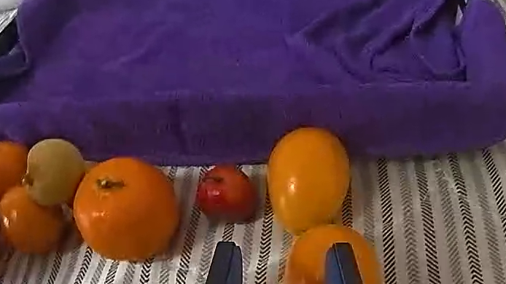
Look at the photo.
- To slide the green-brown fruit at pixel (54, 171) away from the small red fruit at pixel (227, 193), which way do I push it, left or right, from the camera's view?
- left
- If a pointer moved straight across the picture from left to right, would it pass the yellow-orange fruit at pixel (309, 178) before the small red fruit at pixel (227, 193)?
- no
